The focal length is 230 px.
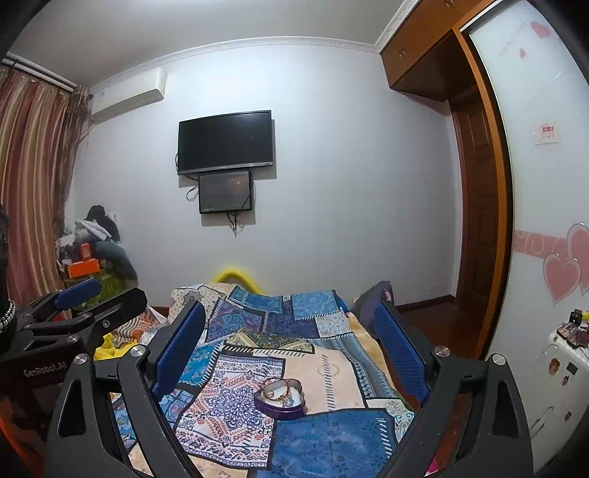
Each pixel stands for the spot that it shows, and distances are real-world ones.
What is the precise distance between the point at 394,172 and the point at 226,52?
71.73 inches

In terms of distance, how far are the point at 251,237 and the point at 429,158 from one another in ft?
5.570

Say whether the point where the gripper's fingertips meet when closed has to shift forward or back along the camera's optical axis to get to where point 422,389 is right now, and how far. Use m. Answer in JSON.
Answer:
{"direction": "back", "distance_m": 0.058}

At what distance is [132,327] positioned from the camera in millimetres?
945

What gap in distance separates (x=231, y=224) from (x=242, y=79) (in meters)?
1.219

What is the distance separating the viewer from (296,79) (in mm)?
1507

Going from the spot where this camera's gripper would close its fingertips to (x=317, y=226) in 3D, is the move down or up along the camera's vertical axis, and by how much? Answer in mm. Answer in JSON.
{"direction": "up", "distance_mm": 161}

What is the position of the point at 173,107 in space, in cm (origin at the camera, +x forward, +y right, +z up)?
(149.0, -95.2, 114.9)

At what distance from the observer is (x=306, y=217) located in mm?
1663

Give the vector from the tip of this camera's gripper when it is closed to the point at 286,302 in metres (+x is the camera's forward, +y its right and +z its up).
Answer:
(0.919, -0.004, -0.239)

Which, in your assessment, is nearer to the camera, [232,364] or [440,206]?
[232,364]

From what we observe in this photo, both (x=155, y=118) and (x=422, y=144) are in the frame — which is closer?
(x=155, y=118)

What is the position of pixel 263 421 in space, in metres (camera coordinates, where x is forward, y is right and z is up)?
(0.321, -0.043, -0.326)

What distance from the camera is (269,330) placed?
2.650 feet

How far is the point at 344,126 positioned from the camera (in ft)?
5.183

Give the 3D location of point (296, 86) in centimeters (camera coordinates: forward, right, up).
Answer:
(151.8, 8.2, 126.1)

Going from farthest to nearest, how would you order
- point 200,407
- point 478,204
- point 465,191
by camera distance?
point 465,191
point 478,204
point 200,407

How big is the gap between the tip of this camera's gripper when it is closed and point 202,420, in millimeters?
348

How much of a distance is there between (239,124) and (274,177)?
1.576ft

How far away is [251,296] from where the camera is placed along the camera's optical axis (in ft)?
3.635

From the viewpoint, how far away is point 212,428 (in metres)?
0.274

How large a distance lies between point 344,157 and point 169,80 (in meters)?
1.705

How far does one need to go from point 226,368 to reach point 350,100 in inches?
76.45

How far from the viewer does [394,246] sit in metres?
1.729

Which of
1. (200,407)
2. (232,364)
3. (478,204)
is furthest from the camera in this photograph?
(478,204)

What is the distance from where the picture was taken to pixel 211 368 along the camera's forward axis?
47.5cm

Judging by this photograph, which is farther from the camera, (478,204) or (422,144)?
(422,144)
